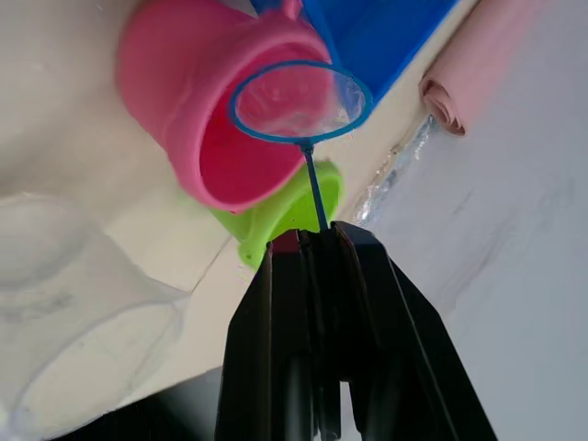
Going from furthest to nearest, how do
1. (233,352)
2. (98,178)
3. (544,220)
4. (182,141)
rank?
(544,220) > (98,178) > (182,141) > (233,352)

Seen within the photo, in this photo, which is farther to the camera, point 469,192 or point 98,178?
point 469,192

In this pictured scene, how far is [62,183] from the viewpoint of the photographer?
0.22 meters

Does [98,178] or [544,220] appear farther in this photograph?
[544,220]

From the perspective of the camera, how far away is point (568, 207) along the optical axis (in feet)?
2.11

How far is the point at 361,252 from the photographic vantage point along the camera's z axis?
72 millimetres

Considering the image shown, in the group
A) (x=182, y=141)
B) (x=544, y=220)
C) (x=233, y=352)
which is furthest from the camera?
(x=544, y=220)

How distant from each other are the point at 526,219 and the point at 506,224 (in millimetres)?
35

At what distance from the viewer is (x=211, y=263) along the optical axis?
40.5 cm

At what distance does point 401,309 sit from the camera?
62mm

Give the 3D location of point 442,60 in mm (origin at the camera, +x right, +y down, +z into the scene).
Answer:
(233, -249, 562)

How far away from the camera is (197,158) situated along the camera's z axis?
0.16 metres

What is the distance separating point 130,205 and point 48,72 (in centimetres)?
10.5

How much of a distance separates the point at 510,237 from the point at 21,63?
74.6 cm

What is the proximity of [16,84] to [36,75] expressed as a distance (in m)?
0.01

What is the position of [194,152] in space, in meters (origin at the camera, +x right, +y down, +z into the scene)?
(-0.045, -0.030, 0.161)

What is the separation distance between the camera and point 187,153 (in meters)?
0.16

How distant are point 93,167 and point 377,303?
22.5 cm

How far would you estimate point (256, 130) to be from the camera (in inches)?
6.56

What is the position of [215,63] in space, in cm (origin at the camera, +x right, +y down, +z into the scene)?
(-3.6, -7.1, 16.4)

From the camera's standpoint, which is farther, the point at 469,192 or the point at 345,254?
the point at 469,192

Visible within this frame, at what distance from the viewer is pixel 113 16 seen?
190mm
